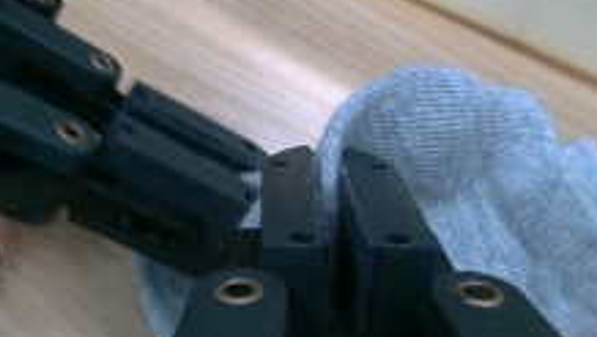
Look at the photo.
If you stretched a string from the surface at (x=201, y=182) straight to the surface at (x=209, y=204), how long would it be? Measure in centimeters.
0.4 centimeters

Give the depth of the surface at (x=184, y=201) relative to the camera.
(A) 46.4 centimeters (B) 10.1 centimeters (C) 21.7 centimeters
(B)

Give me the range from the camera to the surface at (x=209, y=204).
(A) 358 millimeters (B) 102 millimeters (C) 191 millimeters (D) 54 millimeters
(B)

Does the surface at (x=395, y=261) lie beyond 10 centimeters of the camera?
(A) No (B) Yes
(A)

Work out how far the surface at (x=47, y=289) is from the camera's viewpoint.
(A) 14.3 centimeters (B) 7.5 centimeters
(A)

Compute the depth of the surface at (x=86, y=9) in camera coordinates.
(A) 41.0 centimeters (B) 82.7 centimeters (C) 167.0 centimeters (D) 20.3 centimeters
(D)

